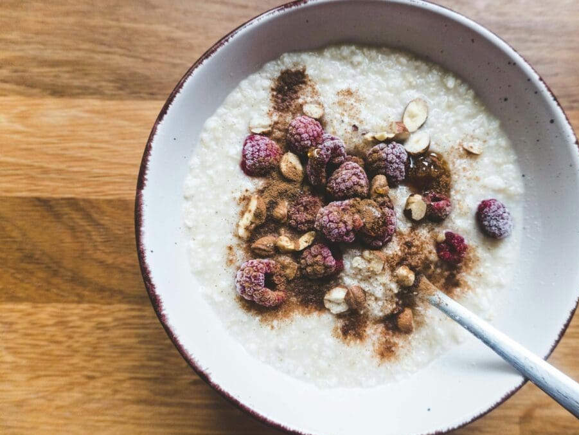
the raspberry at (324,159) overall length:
2 centimetres
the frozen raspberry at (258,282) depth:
23 centimetres
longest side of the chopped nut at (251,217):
2 centimetres
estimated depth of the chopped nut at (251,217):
23 centimetres
